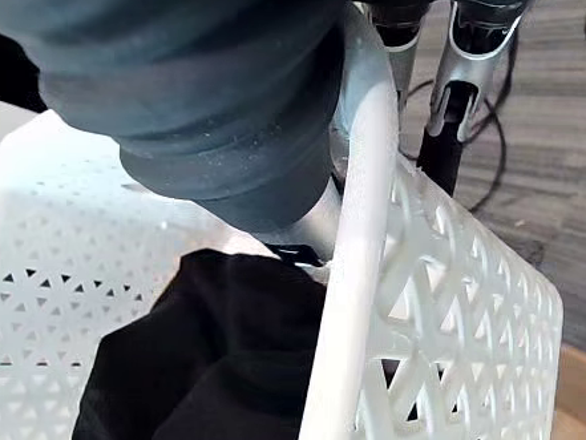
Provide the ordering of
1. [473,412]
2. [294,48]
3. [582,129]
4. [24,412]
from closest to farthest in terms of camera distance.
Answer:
[294,48] → [473,412] → [24,412] → [582,129]

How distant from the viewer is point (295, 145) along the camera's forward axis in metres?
0.065

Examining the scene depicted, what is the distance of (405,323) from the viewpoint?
74mm

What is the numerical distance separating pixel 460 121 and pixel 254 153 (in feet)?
0.308

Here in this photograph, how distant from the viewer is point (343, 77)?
0.067m

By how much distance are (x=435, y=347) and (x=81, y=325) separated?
0.217 m

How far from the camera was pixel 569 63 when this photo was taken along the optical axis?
59.2cm

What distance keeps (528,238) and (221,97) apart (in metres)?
0.643

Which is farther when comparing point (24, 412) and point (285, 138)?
point (24, 412)

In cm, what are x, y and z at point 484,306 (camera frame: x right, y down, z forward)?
(5.1, 2.3, 10.6)

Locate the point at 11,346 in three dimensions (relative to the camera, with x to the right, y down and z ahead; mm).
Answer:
(-146, 65, 216)

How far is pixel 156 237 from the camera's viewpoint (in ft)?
0.850

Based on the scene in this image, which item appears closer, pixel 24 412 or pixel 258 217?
pixel 258 217

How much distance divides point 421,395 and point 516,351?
0.211ft

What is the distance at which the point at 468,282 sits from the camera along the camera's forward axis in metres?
0.097

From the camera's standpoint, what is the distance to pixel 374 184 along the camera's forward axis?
0.062 m

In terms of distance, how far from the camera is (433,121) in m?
0.136
